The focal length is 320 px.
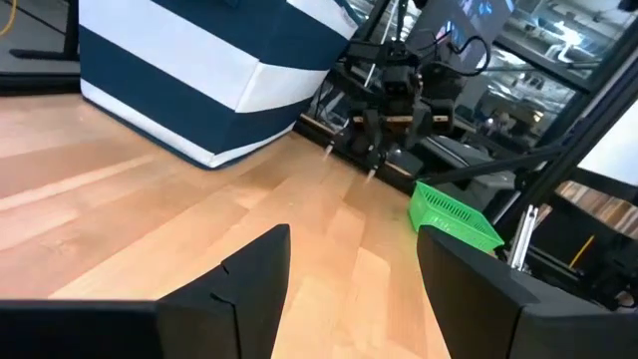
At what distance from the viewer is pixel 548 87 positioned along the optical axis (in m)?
0.695

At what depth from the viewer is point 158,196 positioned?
0.312 meters

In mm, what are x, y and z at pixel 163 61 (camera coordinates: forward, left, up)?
(339, 167, 129)

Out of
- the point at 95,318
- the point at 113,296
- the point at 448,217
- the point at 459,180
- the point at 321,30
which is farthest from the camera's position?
the point at 459,180

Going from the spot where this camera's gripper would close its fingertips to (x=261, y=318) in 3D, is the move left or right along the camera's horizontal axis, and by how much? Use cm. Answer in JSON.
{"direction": "left", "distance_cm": 2.4}

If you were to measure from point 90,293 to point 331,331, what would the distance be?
0.176m

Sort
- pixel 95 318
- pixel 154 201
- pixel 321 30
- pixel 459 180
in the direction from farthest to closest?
pixel 459 180, pixel 321 30, pixel 154 201, pixel 95 318

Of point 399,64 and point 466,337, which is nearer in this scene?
point 466,337

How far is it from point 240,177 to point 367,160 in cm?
31.3

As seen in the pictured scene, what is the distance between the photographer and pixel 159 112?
1.197ft

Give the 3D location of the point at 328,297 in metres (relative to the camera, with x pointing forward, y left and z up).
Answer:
(0.302, -0.006, -0.107)

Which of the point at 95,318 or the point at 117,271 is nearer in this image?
the point at 95,318

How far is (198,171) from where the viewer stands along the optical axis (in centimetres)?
38.7

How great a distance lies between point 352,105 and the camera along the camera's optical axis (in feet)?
2.000

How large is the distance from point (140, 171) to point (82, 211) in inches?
3.51

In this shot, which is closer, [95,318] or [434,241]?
[95,318]

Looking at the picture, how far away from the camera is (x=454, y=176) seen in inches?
26.67

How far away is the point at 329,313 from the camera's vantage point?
0.936 feet

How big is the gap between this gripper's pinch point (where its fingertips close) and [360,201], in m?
0.419

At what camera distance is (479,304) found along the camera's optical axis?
0.071 metres

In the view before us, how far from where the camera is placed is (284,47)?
13.20 inches

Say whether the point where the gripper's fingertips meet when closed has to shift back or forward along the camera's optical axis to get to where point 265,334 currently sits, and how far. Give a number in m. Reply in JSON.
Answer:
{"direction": "back", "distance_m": 0.031}

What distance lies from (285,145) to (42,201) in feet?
1.243

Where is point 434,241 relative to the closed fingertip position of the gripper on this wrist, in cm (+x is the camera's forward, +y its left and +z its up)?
(-1.8, -2.2, 0.2)

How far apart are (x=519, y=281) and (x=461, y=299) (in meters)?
0.015

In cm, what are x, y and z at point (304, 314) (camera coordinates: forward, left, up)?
(27.1, 1.4, -11.0)

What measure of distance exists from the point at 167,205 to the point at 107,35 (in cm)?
20.7
